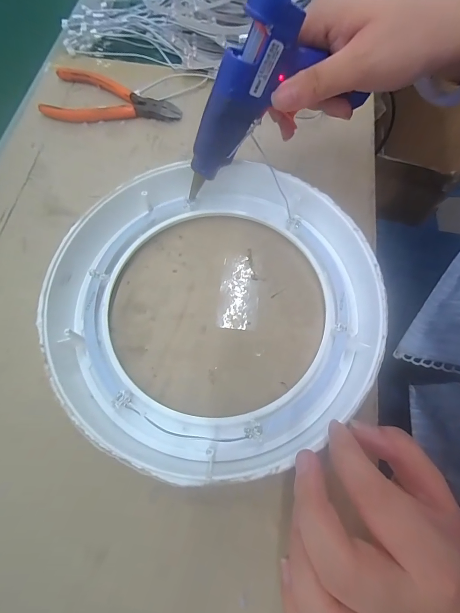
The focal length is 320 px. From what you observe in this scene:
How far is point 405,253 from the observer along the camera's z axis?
383 millimetres

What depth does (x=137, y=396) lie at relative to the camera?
0.672 feet

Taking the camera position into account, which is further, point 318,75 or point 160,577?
point 160,577

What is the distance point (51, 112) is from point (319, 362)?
32.2 cm

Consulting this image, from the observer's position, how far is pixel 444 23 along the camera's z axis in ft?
0.542

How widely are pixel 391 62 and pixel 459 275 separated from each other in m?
0.262

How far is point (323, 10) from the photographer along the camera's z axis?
0.174m

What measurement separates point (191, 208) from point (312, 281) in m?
0.112

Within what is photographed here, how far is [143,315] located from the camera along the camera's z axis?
235mm

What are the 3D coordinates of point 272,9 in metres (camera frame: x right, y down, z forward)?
(0.022, -0.152, 0.157)

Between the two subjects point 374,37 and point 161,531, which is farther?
point 161,531

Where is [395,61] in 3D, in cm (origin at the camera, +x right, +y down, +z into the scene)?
(9.4, -14.0, 17.2)

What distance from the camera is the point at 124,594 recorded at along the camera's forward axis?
0.622 feet

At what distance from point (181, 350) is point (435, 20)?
245mm

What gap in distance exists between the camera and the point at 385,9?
0.166m

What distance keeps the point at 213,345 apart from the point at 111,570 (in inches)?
5.75

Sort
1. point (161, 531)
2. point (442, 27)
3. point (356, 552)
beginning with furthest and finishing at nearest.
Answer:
point (161, 531) > point (442, 27) > point (356, 552)

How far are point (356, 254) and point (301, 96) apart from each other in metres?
0.110

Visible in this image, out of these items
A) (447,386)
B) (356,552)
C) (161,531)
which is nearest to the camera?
(356,552)

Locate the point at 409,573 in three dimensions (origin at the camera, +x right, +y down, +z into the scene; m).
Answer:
(0.070, 0.104, 0.123)

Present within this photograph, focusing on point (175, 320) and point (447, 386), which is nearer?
point (175, 320)

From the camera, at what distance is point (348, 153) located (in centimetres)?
28.1

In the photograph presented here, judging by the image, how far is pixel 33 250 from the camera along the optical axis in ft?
0.827
